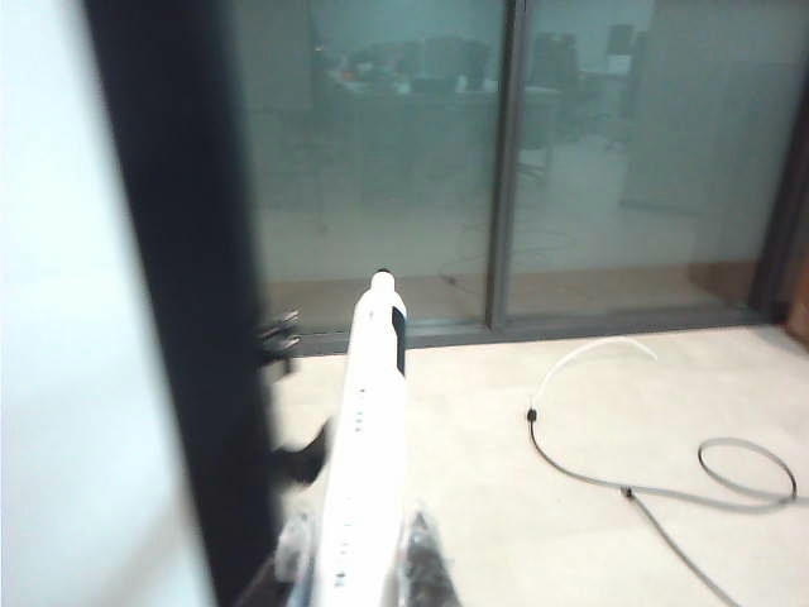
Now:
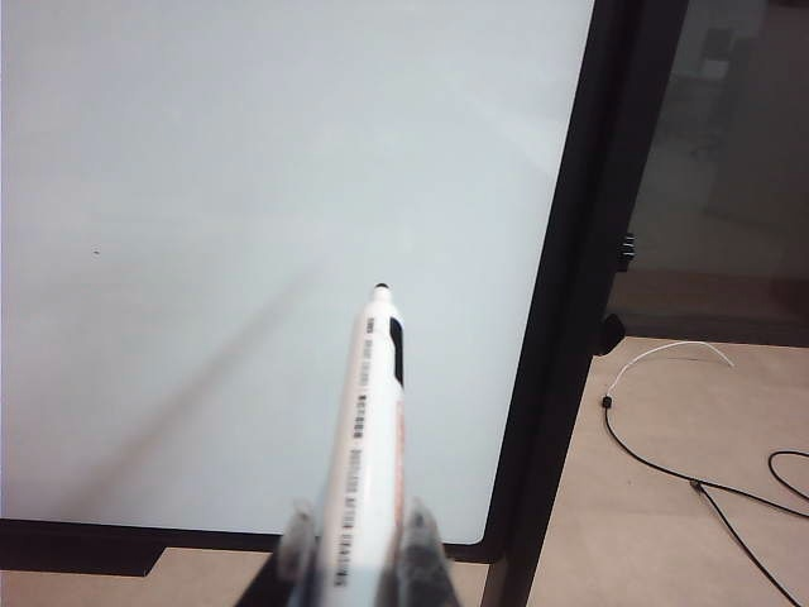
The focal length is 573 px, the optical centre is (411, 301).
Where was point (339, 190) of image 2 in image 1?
out of view
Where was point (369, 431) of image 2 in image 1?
moved
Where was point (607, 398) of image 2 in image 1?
[532, 411]
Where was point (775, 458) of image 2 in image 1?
[705, 450]
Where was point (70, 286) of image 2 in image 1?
out of view
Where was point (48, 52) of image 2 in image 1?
out of view
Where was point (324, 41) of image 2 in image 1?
out of view
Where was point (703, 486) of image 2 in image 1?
[635, 492]
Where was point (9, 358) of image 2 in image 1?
out of view
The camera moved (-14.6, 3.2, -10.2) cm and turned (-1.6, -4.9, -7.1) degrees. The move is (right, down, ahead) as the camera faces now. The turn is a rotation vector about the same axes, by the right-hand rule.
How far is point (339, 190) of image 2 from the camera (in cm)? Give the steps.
Same point in image 1: out of view, so can't triangulate
Depth by eye ≈ 29.5 cm
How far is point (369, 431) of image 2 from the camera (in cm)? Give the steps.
Same point in image 1: it moved, so can't triangulate
Depth by eye ≈ 11.8 cm
